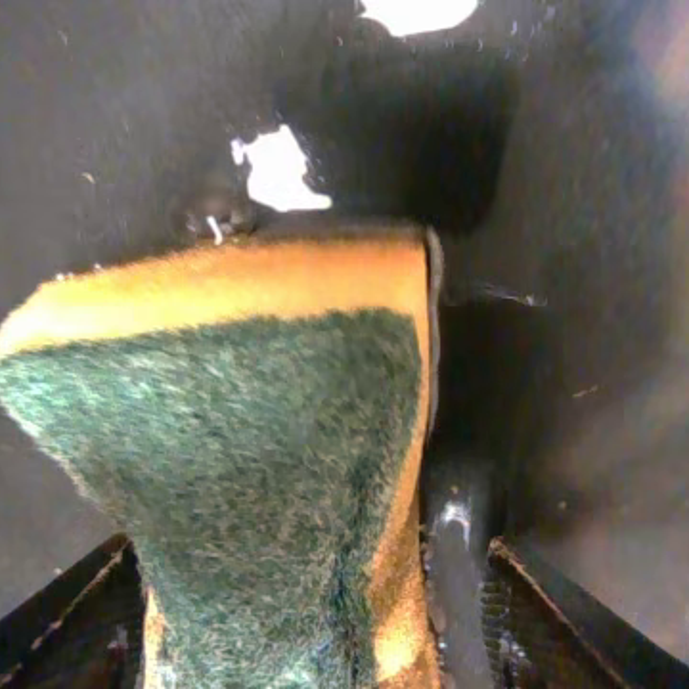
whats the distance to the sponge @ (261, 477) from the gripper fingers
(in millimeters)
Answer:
27 millimeters
